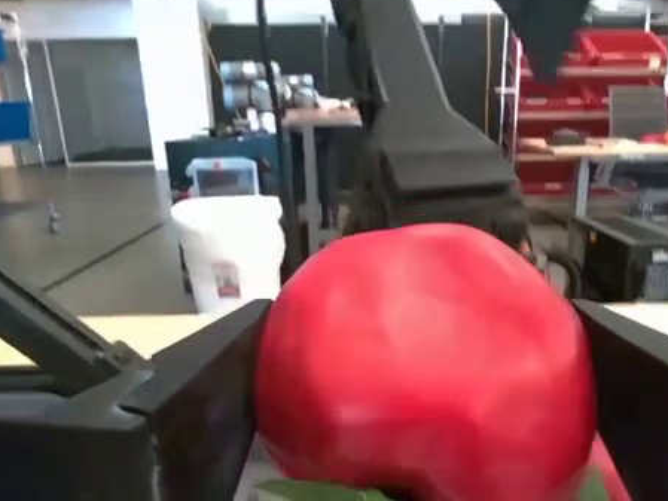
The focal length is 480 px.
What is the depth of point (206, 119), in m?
4.478
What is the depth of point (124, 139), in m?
4.375
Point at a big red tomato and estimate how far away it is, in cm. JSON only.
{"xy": [426, 375], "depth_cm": 7.4}
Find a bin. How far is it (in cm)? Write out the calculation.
Pixel: (226, 225)
Endpoints: (184, 262), (283, 236)
Size in the image = √((283 − 184)² + (262 − 236)²) = 102 px
Physical size ≈ 43.6 cm
Depth = focal length × physical size ÷ size in the image = 480 × 43.6 ÷ 102 = 205.2 cm
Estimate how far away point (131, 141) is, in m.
4.387
